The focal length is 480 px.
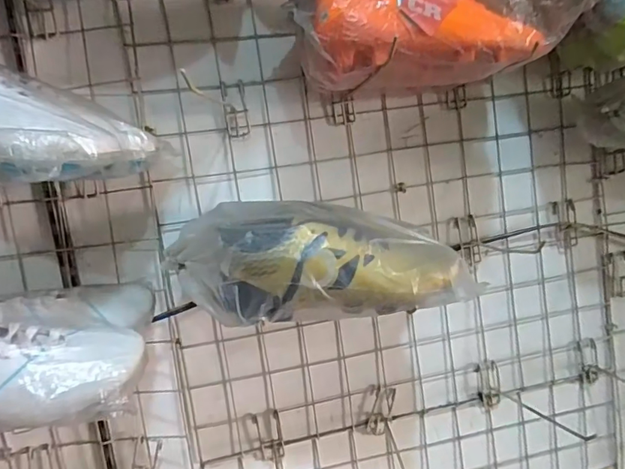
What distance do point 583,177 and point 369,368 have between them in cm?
40.0

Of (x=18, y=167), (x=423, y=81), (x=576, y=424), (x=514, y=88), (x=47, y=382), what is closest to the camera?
(x=18, y=167)

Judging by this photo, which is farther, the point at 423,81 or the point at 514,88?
the point at 514,88

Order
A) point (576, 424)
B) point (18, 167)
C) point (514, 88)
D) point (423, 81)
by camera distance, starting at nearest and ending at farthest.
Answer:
point (18, 167) < point (423, 81) < point (514, 88) < point (576, 424)

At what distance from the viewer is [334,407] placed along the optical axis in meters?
0.64

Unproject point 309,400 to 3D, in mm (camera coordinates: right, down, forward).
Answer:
(-4, 218, 629)

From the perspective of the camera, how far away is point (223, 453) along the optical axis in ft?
2.04

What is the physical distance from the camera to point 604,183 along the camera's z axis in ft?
2.16

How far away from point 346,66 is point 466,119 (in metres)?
0.25

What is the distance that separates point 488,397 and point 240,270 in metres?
0.44

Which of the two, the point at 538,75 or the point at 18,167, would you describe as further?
the point at 538,75

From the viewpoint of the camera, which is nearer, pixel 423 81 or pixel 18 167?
pixel 18 167

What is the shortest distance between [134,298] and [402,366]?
358 mm

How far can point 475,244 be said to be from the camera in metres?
0.62

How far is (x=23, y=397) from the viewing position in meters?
0.39

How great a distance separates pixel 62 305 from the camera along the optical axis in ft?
1.57

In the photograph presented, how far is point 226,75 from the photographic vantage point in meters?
0.57

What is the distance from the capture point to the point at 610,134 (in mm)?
552

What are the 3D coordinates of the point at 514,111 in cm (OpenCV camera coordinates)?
(27.2, -16.5, 62.9)

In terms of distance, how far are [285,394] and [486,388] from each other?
11.09 inches

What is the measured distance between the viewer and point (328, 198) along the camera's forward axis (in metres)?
0.60

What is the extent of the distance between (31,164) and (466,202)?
1.636 ft

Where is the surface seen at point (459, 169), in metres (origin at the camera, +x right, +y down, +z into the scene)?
(0.195, -0.087, 0.626)
